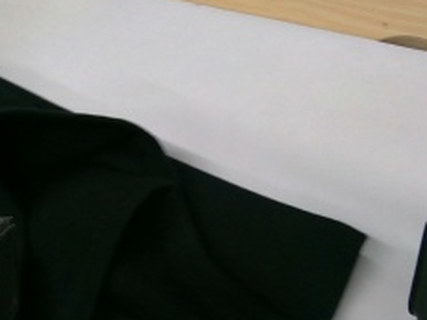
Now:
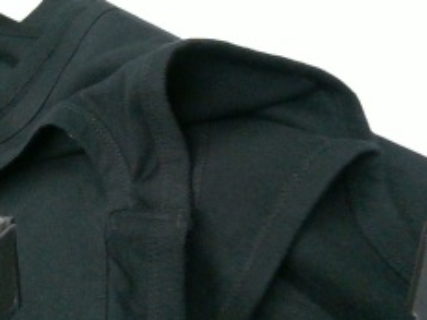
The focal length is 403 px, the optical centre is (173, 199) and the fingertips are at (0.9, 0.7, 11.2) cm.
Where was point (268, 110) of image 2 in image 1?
[95, 157]
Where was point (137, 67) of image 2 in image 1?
out of view
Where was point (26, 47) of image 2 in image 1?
out of view
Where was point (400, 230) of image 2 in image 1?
[199, 253]
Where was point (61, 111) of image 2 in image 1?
out of view
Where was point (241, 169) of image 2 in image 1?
[66, 215]
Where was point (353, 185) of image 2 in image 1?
[159, 218]
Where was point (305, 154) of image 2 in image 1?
[117, 195]
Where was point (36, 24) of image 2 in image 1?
out of view
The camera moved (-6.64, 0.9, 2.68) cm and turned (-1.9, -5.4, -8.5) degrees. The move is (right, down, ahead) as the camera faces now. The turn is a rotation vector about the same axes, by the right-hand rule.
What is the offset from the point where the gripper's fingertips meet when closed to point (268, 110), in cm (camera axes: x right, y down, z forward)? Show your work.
In image 1: (95, 157)
Lens distortion: small
With the camera's turn undone = (95, 157) rotated by (1.9, 5.4, 8.5) degrees = (141, 136)
Disparity in x = 141 − 268 = -127 px
Pixels from centre = 141 − 173 = -32 px
Depth = (focal length × move right − pixels from centre × move ahead) / disparity = (403 × (-6.64) − (-32) × 2.68) / (-127) = (-2675.92 − (-85.76)) / (-127) = -2590.16 / (-127) = 20.4 cm
Right of the camera = (x − centre x) × depth / focal length = (268 − 173) × 20.4 / 403 = 4.8 cm
Down from the camera = (y − centre y) × depth / focal length = (110 − 199) × 20.4 / 403 = -4.5 cm
Offset = (right, down, depth) − fingertips = (4.8, -4.5, 20.4) − (0.9, 0.7, 11.2) = (3.9, -5.2, 9.2) cm
Would closing now pinch that exact spot? no
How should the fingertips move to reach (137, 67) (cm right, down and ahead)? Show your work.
In image 1: out of view, so can't triangulate
Depth ≈ 18.0 cm
Right of the camera = (x − centre x) × depth / focal length = (137 − 173) × 18.0 / 403 = -1.6 cm
Down from the camera = (y − centre y) × depth / focal length = (67 − 199) × 18.0 / 403 = -5.9 cm
Offset = (right, down, depth) − fingertips = (-1.6, -5.9, 18.0) − (0.9, 0.7, 11.2) = (-2.5, -6.6, 6.8) cm
Would closing now pinch that exact spot? no
